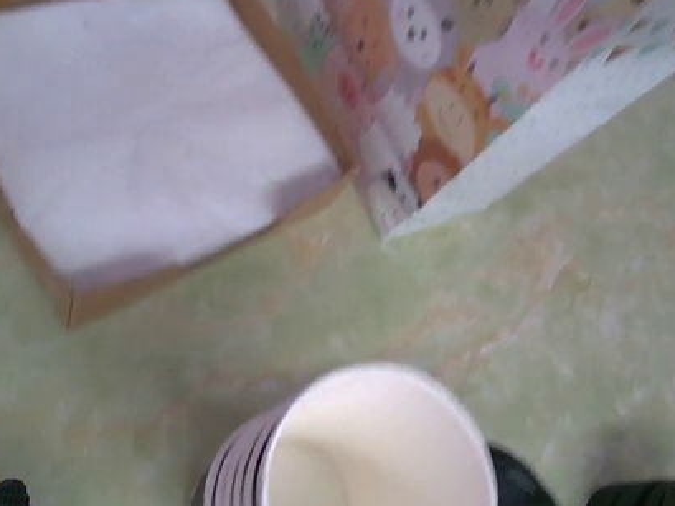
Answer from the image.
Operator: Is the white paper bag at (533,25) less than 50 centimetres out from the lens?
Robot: yep
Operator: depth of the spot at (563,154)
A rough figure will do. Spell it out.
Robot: sixty-two centimetres
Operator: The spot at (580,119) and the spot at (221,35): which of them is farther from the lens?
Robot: the spot at (221,35)
